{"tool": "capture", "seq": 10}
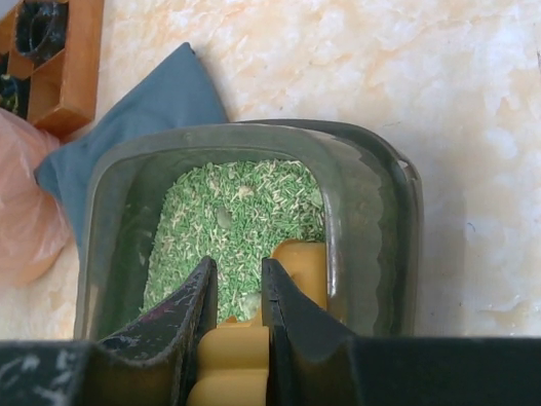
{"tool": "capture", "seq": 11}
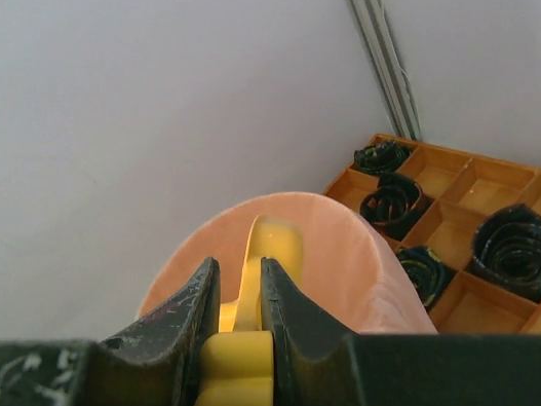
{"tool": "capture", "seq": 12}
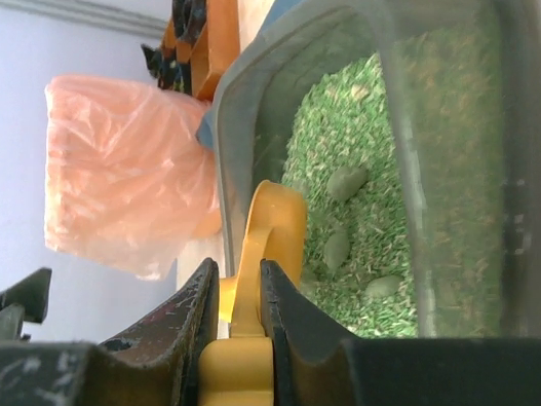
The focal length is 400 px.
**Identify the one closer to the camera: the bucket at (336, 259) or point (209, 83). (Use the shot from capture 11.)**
the bucket at (336, 259)

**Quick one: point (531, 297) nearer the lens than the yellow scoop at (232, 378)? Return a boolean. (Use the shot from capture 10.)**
false

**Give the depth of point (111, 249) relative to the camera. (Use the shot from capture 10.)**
approx. 34.2 cm

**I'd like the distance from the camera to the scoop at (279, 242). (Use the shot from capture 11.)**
approx. 21.6 cm

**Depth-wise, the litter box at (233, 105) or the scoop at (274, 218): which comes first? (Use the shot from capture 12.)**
the scoop

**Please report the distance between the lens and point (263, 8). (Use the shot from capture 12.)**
approx. 53.5 cm

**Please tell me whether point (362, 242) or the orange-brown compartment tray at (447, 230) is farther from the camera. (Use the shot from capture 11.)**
the orange-brown compartment tray at (447, 230)

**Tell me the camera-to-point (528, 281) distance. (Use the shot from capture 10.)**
approx. 23.9 cm

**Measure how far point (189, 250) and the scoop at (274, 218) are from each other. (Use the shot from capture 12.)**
approx. 60.4 cm

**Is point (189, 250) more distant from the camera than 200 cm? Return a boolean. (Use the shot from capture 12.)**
false

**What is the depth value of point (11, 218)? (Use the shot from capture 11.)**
approx. 50.1 cm

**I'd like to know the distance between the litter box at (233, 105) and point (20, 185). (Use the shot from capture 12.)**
approx. 65.2 cm

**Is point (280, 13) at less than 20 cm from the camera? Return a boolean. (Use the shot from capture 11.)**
false

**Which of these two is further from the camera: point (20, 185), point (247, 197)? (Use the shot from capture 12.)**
point (20, 185)

